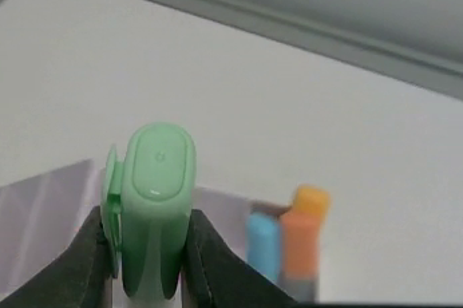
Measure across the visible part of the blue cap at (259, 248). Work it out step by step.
Physical size ~ 2.1 cm
Edge pixels: (248, 248), (281, 248)
Apparent size = 281 - 248 = 33 px
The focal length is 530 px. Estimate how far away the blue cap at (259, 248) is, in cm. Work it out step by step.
Distance from the camera = focal length * physical size / apparent size = 530 * 2.1 / 33 = 33.7 cm
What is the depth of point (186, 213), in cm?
11.6
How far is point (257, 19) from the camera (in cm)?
60.9
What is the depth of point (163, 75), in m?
0.57
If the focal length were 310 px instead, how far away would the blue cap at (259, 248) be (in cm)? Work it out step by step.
Distance from the camera = focal length * physical size / apparent size = 310 * 2.1 / 33 = 19.7 cm
